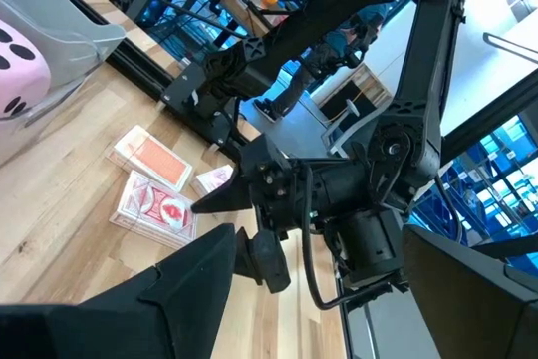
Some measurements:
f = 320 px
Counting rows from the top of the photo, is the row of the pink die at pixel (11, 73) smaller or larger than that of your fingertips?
The row number is smaller for the pink die at pixel (11, 73).
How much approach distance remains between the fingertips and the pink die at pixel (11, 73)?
Around 0.160m forward.
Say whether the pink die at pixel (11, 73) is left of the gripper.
yes
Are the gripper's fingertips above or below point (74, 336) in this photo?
The gripper's fingertips appear above point (74, 336) in the photo.
